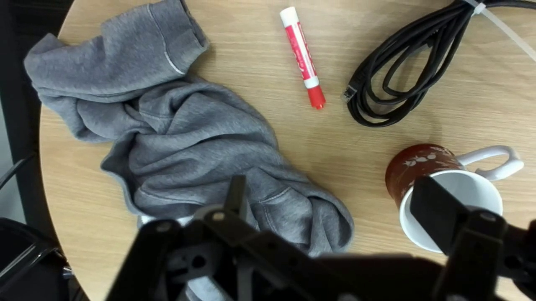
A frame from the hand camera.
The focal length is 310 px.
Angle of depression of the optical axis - 69 deg
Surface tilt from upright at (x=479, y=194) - 14 deg
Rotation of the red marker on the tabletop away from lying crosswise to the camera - 69 deg
